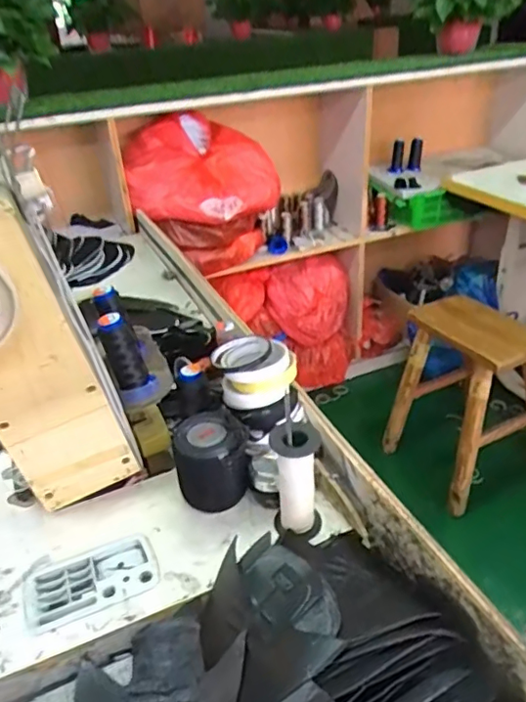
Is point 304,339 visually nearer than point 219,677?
No

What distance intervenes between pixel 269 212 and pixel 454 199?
783 mm

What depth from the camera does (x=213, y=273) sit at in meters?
2.010

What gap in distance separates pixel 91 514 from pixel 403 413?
1.433m

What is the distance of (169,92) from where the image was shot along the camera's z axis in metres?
1.707

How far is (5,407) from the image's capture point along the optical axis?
24.85 inches

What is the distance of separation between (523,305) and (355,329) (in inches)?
29.66

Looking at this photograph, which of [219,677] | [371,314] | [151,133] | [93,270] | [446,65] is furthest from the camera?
[371,314]

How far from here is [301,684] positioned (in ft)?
1.575

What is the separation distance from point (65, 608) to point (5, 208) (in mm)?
444

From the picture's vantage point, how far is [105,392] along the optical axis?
69.6 cm

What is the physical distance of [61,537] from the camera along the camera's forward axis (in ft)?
2.368

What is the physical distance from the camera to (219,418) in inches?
28.49

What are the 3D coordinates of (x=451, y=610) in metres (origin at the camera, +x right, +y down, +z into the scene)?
(0.191, 0.264, 0.566)

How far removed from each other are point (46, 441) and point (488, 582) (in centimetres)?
138.8

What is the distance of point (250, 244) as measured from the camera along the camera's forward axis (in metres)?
2.096

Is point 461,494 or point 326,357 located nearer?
point 461,494

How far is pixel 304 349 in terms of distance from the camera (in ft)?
7.696

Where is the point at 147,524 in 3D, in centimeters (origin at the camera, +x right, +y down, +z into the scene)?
(-15.2, 22.8, 72.9)

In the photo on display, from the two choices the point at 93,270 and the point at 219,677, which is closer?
the point at 219,677

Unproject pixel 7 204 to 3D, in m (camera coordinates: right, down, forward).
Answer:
(-0.249, -0.142, 0.541)

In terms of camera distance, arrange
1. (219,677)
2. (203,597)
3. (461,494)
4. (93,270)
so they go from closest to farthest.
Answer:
(219,677)
(203,597)
(93,270)
(461,494)

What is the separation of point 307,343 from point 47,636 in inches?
71.23
